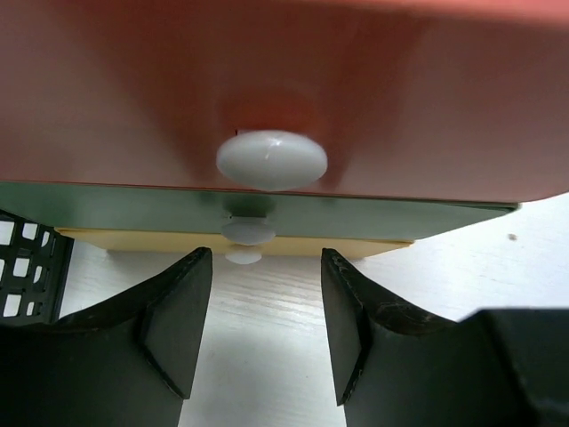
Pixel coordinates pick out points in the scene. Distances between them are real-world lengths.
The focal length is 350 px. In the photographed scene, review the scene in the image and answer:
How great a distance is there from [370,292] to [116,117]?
7.4cm

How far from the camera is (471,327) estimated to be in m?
0.037

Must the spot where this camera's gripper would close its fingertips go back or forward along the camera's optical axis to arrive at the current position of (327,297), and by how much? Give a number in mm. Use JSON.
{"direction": "back", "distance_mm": 28}

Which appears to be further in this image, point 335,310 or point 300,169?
point 335,310

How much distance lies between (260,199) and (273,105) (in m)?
0.054

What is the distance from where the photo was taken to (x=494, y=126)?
7.0 centimetres

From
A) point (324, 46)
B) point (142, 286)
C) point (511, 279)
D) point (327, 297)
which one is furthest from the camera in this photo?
point (511, 279)

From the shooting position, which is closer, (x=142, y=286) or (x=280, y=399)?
(x=142, y=286)

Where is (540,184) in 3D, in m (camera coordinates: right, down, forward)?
(0.074, -0.009, 0.098)

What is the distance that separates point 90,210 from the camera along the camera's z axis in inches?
5.21

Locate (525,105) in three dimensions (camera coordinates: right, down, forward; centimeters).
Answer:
(4.5, -2.0, 6.3)

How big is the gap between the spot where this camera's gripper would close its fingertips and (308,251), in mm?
80

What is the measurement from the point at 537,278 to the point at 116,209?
307 millimetres

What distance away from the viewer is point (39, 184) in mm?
105

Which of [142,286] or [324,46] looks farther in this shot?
[142,286]

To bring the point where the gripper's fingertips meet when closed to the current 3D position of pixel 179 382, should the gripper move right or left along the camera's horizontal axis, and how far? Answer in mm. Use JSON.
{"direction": "left", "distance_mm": 23}

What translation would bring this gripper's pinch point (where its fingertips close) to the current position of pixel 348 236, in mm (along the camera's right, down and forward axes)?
(40, -7, 21)

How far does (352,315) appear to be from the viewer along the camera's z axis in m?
0.080

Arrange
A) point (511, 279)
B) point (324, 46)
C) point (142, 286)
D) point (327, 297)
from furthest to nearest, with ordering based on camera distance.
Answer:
point (511, 279) > point (327, 297) > point (142, 286) > point (324, 46)

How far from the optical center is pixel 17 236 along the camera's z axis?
180 millimetres

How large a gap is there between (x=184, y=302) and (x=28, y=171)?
0.057 metres

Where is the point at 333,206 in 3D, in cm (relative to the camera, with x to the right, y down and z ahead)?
(2.0, -0.4, 12.3)

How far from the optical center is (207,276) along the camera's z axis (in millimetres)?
140

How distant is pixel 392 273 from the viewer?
0.259m

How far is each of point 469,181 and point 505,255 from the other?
22.2 cm

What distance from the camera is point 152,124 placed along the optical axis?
0.231 feet

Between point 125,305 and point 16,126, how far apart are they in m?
0.046
